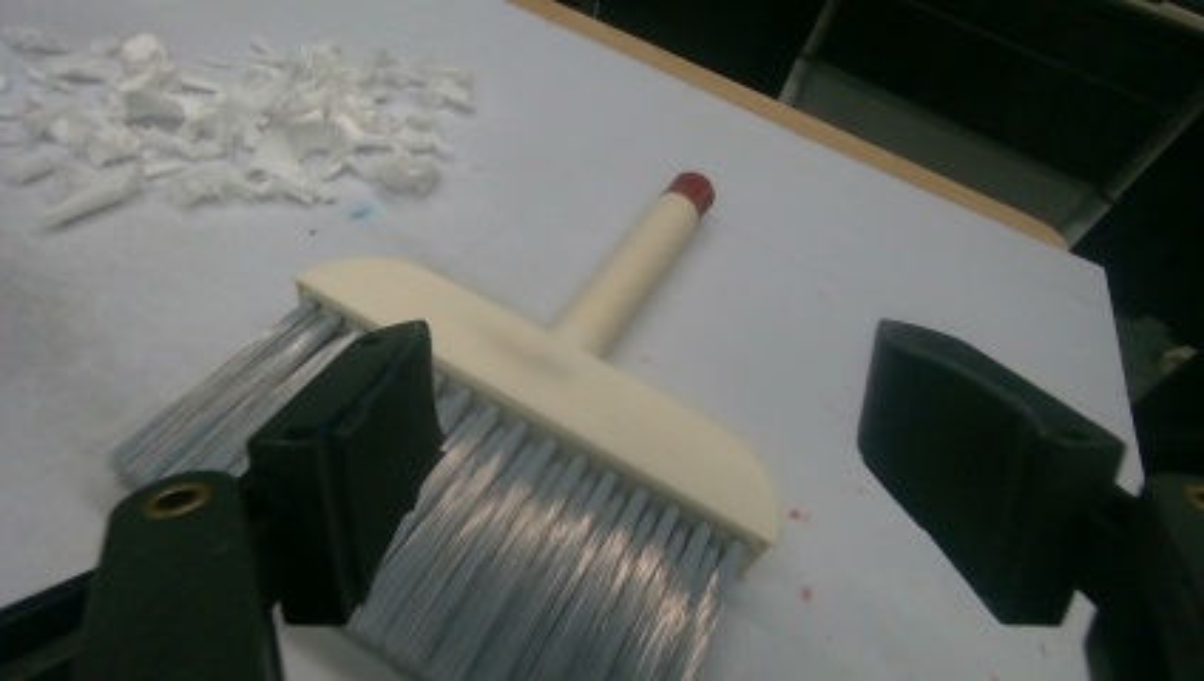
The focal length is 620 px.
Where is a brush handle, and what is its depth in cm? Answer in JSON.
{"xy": [592, 322], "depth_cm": 22.7}
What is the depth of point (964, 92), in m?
1.449
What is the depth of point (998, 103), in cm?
143.0
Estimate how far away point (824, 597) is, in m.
0.183
